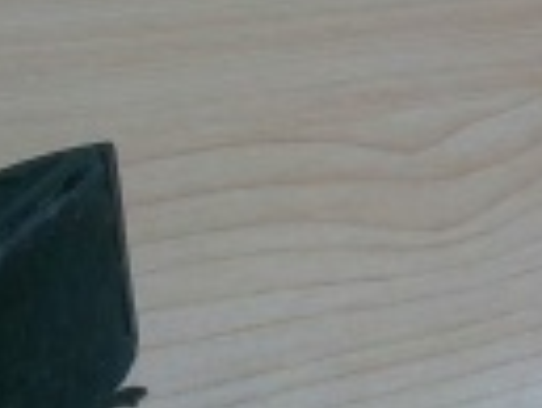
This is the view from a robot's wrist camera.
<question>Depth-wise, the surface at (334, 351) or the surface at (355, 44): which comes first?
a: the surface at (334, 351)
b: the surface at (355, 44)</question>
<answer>a</answer>
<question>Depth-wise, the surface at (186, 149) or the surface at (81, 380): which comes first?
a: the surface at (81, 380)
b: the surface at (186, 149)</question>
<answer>a</answer>
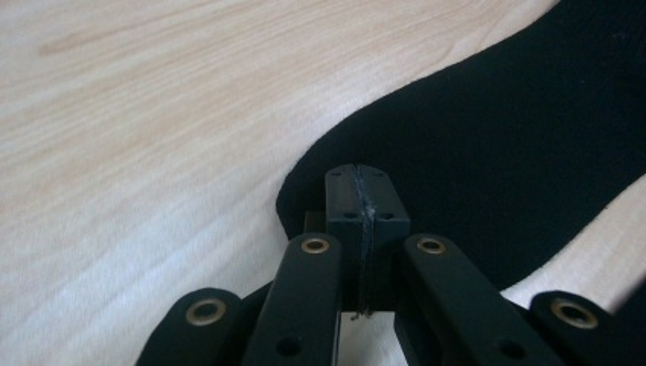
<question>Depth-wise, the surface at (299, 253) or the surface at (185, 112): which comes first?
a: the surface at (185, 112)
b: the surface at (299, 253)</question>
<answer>b</answer>
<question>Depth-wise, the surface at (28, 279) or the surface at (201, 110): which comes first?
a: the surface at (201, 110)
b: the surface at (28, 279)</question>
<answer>b</answer>
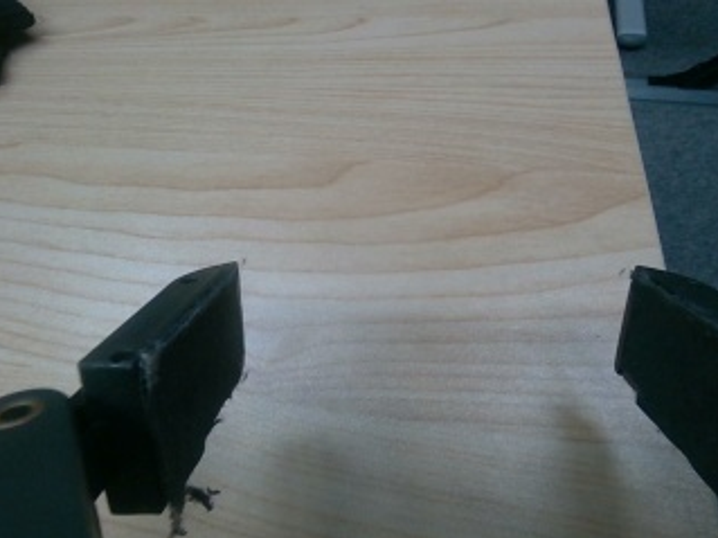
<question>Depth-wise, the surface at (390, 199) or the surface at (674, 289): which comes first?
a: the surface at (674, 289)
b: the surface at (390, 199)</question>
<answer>a</answer>
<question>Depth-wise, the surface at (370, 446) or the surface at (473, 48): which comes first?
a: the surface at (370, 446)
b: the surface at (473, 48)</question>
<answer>a</answer>
